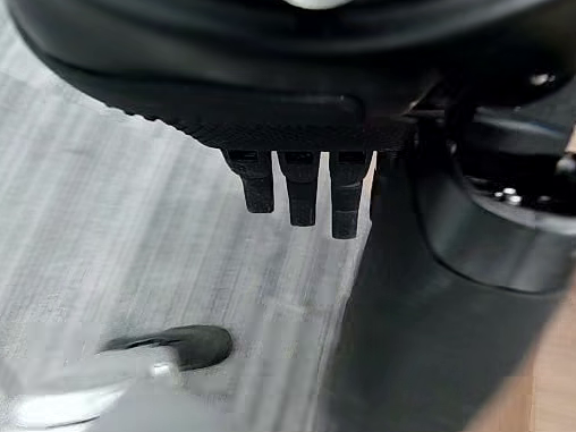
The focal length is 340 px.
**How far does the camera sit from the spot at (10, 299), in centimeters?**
approx. 49.4 cm

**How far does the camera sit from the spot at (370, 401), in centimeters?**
approx. 8.3 cm

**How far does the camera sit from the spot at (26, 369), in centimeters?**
approx. 48.6 cm

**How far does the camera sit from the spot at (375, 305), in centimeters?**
approx. 7.4 cm

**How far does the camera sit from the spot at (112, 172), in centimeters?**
approx. 54.8 cm

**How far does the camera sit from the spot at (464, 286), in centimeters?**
approx. 5.8 cm

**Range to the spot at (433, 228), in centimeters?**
approx. 5.8 cm

